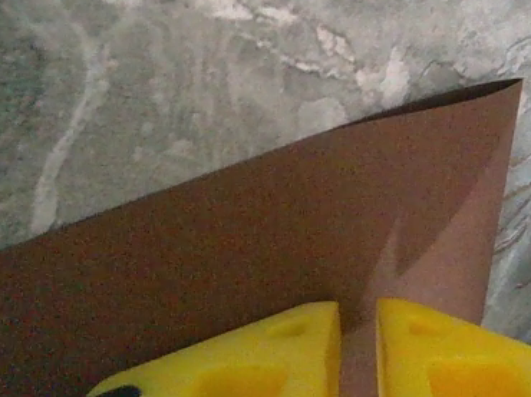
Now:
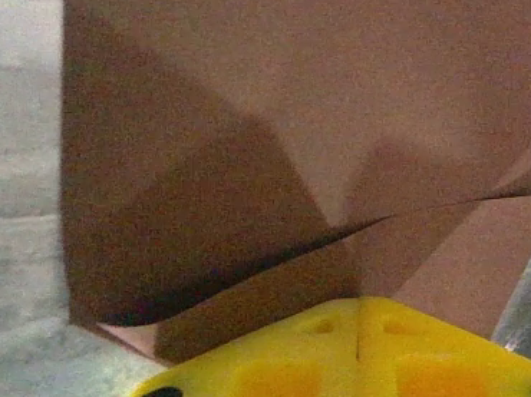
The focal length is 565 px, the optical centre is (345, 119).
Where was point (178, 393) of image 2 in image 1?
on the gripper
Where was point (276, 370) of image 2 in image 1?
moved
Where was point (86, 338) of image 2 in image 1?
out of view
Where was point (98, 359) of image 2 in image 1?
out of view
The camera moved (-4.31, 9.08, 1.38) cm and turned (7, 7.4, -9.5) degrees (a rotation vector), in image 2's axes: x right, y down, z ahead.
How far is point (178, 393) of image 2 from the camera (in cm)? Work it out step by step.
In image 1: it moves with the camera, so can't triangulate
Estimated depth ≈ 6.3 cm
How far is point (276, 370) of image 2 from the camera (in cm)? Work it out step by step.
In image 1: it moved, so can't triangulate
Estimated depth ≈ 7.1 cm
